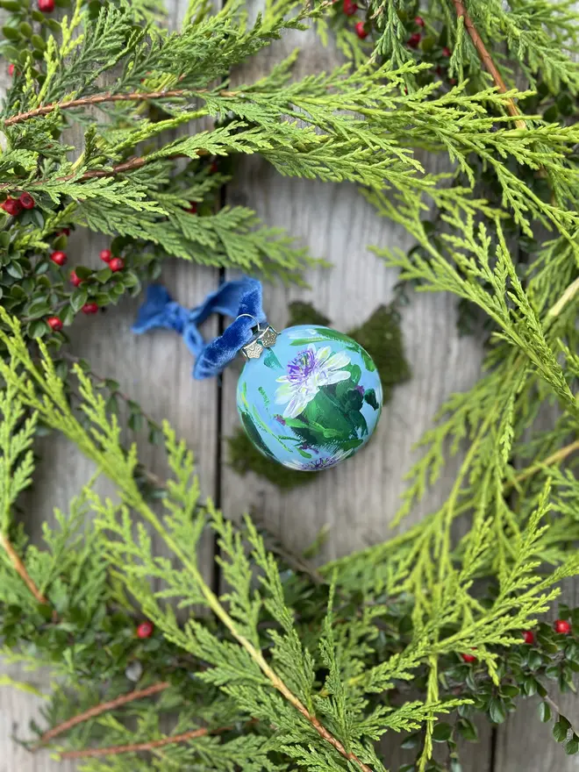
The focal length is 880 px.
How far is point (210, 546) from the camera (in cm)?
59.6
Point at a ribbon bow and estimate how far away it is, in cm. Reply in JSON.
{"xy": [189, 321], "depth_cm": 55.9}
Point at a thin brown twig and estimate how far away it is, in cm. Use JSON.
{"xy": [139, 744], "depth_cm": 54.7}
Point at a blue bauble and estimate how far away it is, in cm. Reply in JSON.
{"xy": [310, 398], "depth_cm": 45.2}
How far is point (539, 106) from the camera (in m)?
0.53
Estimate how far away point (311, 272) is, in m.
0.58
